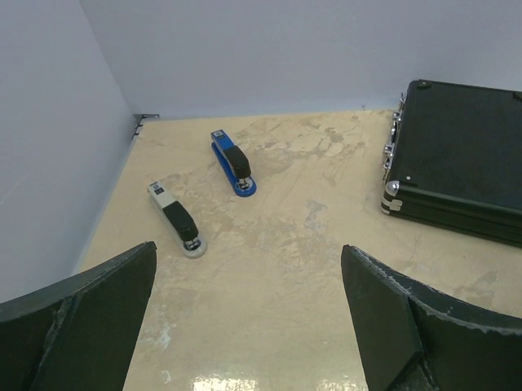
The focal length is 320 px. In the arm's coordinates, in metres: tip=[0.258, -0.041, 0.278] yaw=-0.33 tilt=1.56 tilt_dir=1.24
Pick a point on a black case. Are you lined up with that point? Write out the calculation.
Black case: at (452, 156)
Spot straight below the gripper: (282, 378)
Offset right in the image ≈ 0.261 m
Offset up in the image ≈ 0.266 m
Image right, in the arm's axes = (cos(yaw), sin(yaw)) = (cos(-0.33), sin(-0.33)) = (0.946, -0.324)
Image up, in the arm's axes = (-sin(yaw), cos(yaw)) = (0.324, 0.946)
Move = offset right · image right + offset up · image up = 0.261 · (0.946, -0.324) + 0.266 · (0.324, 0.946) = (0.333, 0.167) m
New position = tip + move = (0.258, -0.041) + (0.333, 0.167) = (0.591, 0.126) m
Length of the move = √(0.333² + 0.167²) = 0.373 m
Lined up (within 0.02 m)? 0.373 ≥ 0.02, so no
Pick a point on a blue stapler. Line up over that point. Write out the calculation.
Blue stapler: at (231, 156)
Spot straight below the gripper: (282, 378)
Offset right in the image ≈ -0.066 m
Offset up in the image ≈ 0.303 m
Image right, in the arm's axes = (cos(yaw), sin(yaw)) = (cos(-0.33), sin(-0.33)) = (0.946, -0.324)
Image up, in the arm's axes = (-sin(yaw), cos(yaw)) = (0.324, 0.946)
Move = offset right · image right + offset up · image up = -0.066 · (0.946, -0.324) + 0.303 · (0.324, 0.946) = (0.036, 0.308) m
New position = tip + move = (0.258, -0.041) + (0.036, 0.308) = (0.294, 0.267) m
Length of the move = √(0.036² + 0.308²) = 0.310 m
Lined up already (within 0.02 m)? 0.310 ≥ 0.02, so no
